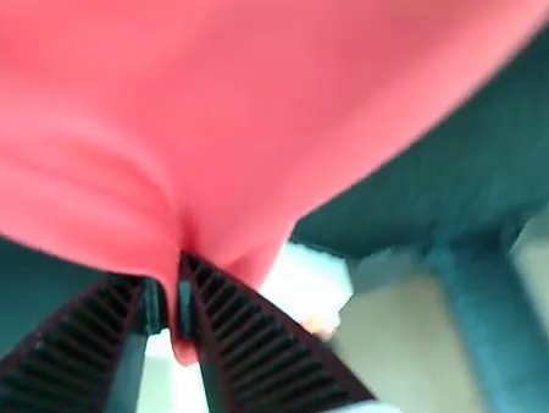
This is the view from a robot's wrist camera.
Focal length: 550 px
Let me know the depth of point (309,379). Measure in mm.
93 millimeters
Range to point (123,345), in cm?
10.1 centimeters
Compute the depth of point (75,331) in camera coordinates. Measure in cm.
10.1 centimeters
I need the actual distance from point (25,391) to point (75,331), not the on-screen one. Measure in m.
0.017 meters
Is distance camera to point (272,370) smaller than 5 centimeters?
No
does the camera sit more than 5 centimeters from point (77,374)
Yes
